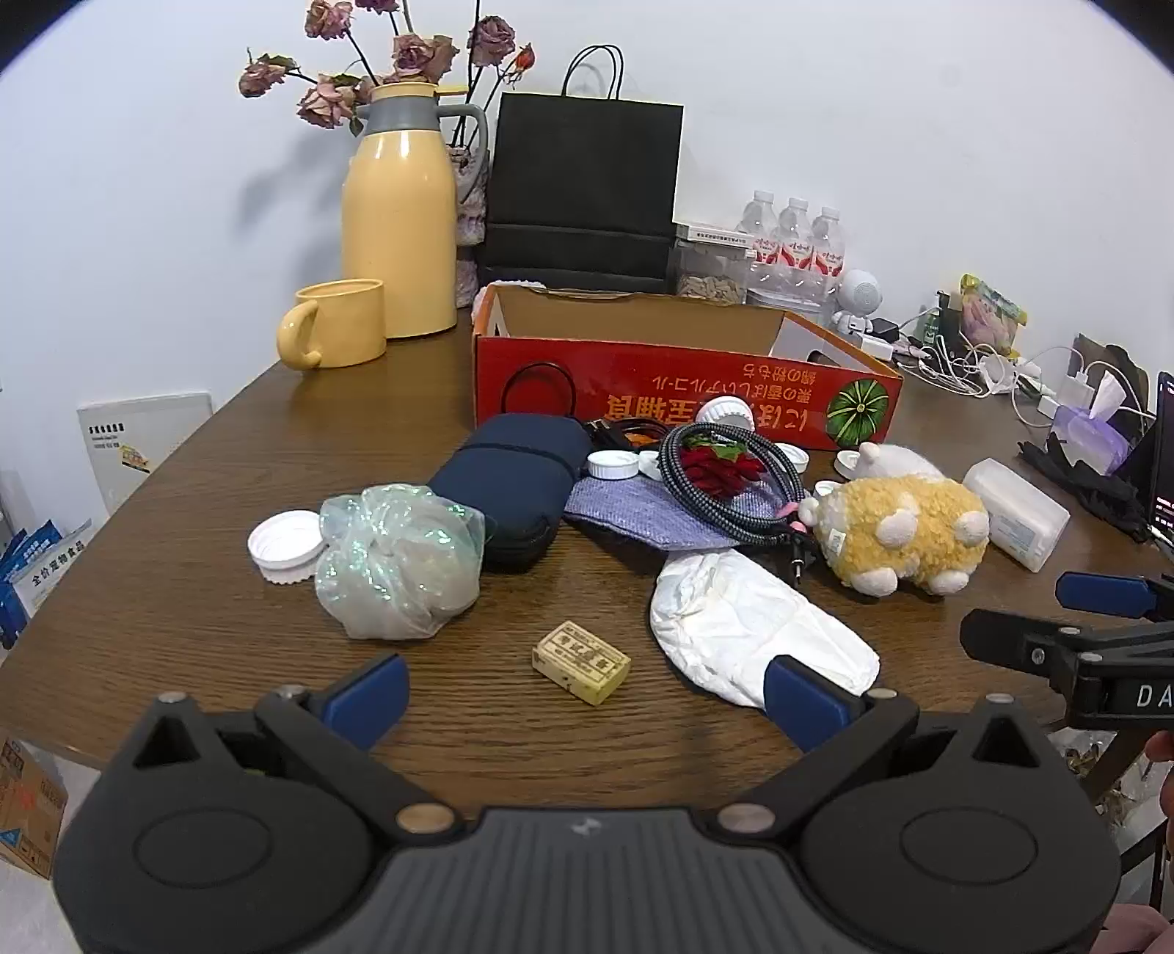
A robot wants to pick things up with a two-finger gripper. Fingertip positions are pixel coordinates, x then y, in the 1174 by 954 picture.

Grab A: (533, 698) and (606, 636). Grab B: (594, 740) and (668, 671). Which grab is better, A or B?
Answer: A

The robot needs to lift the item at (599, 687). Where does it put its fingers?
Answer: [[542, 706], [614, 640]]

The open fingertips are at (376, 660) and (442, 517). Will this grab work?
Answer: Yes

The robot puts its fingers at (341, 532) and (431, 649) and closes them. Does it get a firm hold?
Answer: Yes

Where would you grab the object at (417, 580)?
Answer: [[304, 603], [490, 537]]

